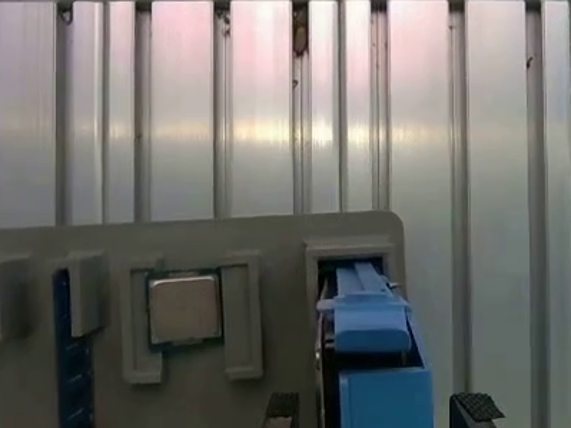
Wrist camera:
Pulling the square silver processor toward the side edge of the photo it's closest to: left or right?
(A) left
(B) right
(A) left
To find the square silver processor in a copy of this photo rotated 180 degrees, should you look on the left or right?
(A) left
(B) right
(B) right
